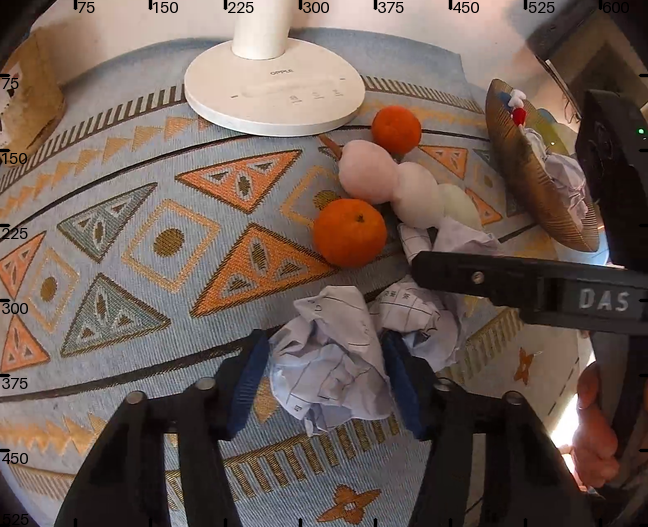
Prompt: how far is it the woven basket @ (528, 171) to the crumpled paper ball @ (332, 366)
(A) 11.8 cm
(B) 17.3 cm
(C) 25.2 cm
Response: C

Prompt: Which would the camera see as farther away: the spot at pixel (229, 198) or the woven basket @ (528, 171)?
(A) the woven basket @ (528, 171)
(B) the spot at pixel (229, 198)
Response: A

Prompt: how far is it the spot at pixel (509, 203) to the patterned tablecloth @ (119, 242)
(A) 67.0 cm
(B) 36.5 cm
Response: B

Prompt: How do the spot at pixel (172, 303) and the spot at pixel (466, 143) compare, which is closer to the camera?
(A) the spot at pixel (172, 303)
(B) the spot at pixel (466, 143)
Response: A

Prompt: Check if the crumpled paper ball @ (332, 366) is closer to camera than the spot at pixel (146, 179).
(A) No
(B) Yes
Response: B

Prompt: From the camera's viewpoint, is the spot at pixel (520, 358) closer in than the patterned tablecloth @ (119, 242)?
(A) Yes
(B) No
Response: B

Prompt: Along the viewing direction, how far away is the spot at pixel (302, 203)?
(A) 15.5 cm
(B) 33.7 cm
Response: A

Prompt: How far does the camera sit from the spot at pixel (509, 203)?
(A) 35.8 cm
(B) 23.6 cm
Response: B

